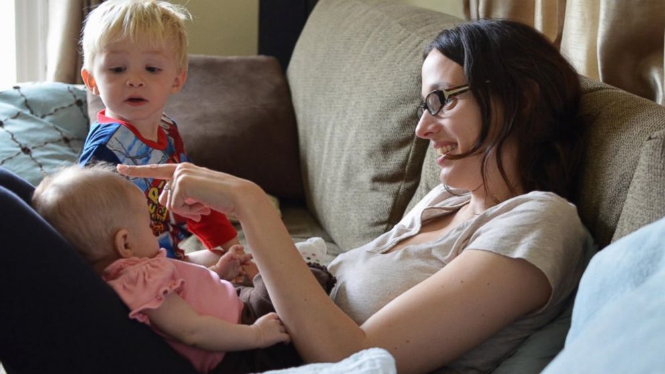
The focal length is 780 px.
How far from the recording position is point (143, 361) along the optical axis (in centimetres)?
113

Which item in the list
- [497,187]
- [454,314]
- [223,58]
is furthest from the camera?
[223,58]

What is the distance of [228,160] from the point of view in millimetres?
2707

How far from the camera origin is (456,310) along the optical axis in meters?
1.19

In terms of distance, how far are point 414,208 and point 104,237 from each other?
0.73 metres

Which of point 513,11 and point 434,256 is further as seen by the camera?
point 513,11

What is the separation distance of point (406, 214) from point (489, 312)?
630mm

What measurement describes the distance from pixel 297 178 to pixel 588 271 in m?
1.86

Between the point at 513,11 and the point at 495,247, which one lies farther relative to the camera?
the point at 513,11

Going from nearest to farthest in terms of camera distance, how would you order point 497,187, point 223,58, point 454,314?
point 454,314 < point 497,187 < point 223,58

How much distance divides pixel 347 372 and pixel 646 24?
3.30 ft

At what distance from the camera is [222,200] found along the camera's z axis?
1267 mm

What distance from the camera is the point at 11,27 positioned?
3.61 meters

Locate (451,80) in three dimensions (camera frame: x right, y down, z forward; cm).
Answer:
(22, -20, 145)

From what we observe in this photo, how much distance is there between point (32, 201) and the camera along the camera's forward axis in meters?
1.24

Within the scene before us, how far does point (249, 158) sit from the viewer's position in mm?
2744

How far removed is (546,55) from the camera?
1.42 metres

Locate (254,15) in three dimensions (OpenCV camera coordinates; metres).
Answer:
(-0.39, -0.86, 3.90)

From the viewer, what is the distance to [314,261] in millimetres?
1699

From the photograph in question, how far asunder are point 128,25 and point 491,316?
1118mm

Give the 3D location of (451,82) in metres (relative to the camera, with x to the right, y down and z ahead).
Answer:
(0.22, -0.19, 1.45)

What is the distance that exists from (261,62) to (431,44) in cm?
163

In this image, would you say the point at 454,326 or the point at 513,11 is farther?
the point at 513,11
